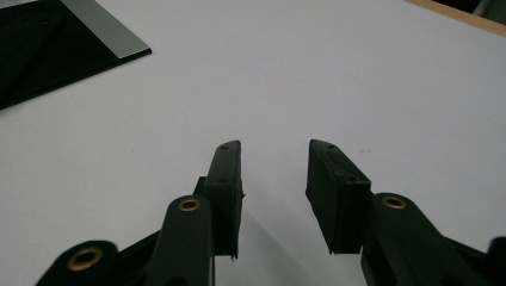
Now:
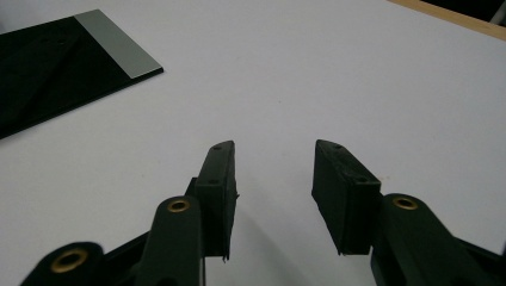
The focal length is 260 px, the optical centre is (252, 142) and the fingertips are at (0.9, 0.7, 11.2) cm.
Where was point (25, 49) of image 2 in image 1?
[6, 28]
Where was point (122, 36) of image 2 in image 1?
[108, 17]
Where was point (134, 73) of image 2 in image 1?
[121, 53]
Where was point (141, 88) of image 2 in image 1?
[130, 69]
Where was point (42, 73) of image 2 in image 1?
[26, 51]
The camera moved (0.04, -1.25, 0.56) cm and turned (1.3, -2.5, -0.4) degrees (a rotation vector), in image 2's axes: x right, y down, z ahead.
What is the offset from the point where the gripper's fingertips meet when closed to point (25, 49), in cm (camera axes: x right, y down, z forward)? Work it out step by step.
Match in image 1: (6, 28)
Lens distortion: small
Without the rotation = (6, 28) rotated by (-1.3, 2.5, 0.4) degrees = (30, 38)
Shift in y = 38 - 49 = -11 px
Pixels from centre = 38 - 142 = -104 px
Depth = (focal length * move down - pixels from centre * move ahead) / shift = (260 * (-1.25) - (-104) * 0.56) / (-11) = (-325 - (-58.24)) / (-11) = -266.76 / (-11) = 24.3 cm
Right of the camera ~ -21.4 cm
Down from the camera ~ -8.8 cm
From the fingertips = (right, down, depth) - fingertips = (-21.4, -8.8, 24.3) - (0.9, 0.7, 11.2) = (-22.3, -9.5, 13.1) cm
Between the fingers? no
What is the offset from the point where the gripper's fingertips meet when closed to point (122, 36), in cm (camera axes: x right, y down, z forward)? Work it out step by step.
Match in image 1: (108, 17)
Lens distortion: small
Without the rotation = (108, 17) rotated by (-1.3, 2.5, 0.4) degrees = (125, 26)
Shift in y = 26 - 36 = -10 px
Pixels from centre = 26 - 142 = -116 px
Depth = (focal length * move down - pixels from centre * move ahead) / shift = (260 * (-1.25) - (-116) * 0.56) / (-10) = (-325 - (-64.96)) / (-10) = -260.04 / (-10) = 26.0 cm
Right of the camera ~ -13.1 cm
Down from the camera ~ -10.8 cm
From the fingertips = (right, down, depth) - fingertips = (-13.1, -10.8, 26.0) - (0.9, 0.7, 11.2) = (-14.0, -11.5, 14.8) cm
Between the fingers? no
